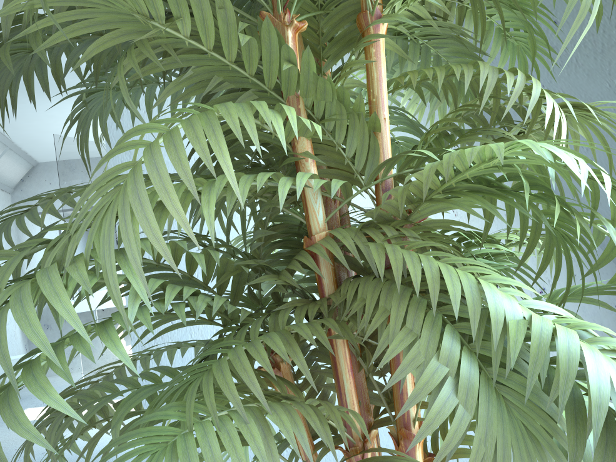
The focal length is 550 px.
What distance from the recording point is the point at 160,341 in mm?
1649

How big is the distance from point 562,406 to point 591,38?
50.7 inches

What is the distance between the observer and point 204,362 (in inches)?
21.8

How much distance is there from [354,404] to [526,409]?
0.25 m

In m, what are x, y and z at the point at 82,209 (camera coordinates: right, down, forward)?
(-0.19, -0.02, 0.47)

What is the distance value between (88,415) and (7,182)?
50.0 inches

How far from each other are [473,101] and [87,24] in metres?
0.49

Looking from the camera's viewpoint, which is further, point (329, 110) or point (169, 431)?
point (329, 110)

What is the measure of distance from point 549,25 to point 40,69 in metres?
0.73

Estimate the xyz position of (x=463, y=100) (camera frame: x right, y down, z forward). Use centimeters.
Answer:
(26, -22, 91)

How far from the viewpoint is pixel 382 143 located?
0.66 meters

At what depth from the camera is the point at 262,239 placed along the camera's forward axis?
0.71 metres

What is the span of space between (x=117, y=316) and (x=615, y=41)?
1.36 meters

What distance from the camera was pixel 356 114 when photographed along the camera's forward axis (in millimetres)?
619

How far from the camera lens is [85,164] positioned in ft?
3.01

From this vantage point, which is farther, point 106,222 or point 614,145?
point 614,145

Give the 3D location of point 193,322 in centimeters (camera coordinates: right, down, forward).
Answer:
(-14, 11, 67)

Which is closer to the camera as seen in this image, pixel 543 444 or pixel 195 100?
pixel 543 444

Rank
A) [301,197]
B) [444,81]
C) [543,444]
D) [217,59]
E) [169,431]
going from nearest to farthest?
[543,444], [169,431], [217,59], [301,197], [444,81]

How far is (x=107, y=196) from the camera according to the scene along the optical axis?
1.52ft

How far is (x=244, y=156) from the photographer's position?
3.00 feet

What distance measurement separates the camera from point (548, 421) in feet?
1.40

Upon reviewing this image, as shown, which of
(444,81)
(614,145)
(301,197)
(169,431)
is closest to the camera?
(169,431)
